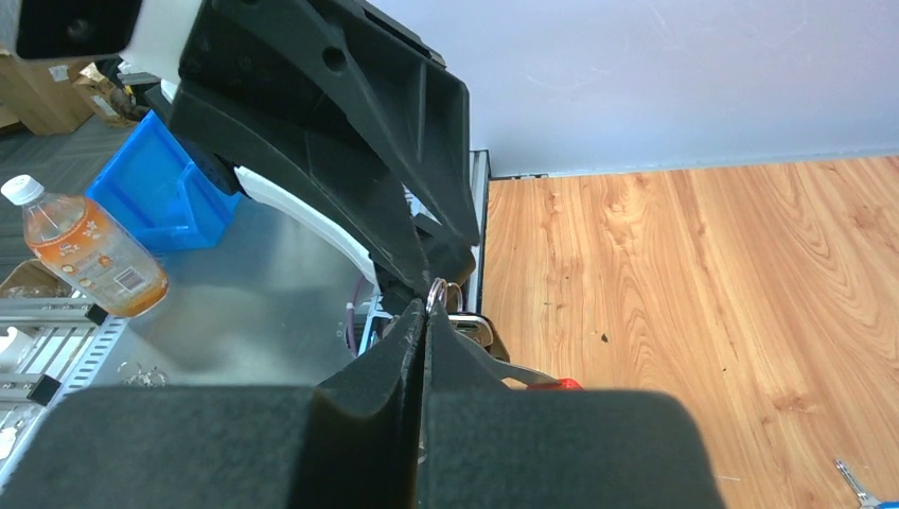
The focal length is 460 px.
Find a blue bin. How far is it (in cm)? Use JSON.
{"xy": [151, 188], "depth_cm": 69.4}
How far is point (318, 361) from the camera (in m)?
0.51
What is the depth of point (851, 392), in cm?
39.6
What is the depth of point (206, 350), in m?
0.55
